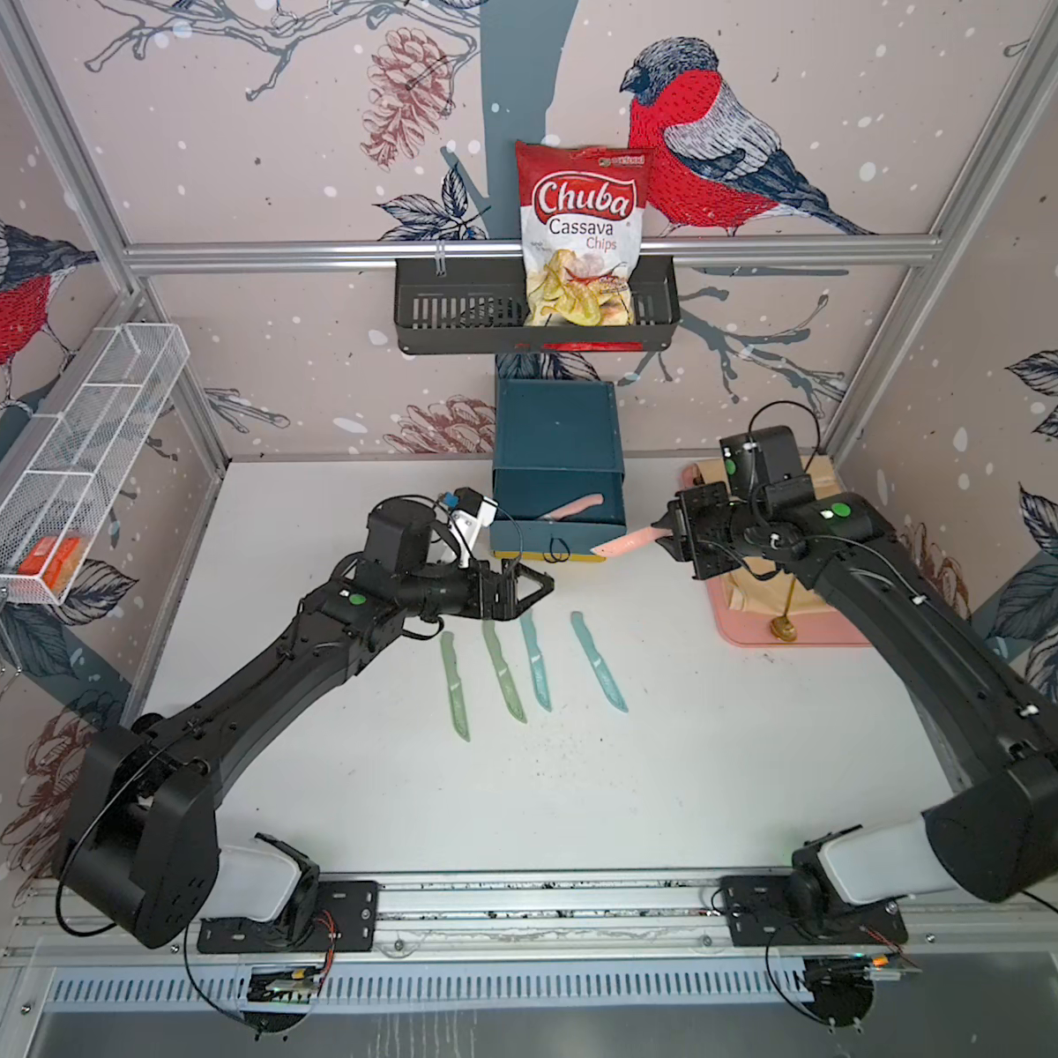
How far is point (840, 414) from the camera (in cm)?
119.5
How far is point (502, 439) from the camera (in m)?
0.949
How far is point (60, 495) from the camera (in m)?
0.759
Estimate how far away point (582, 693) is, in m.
0.930
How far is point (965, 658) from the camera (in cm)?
45.8
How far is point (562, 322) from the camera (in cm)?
88.1
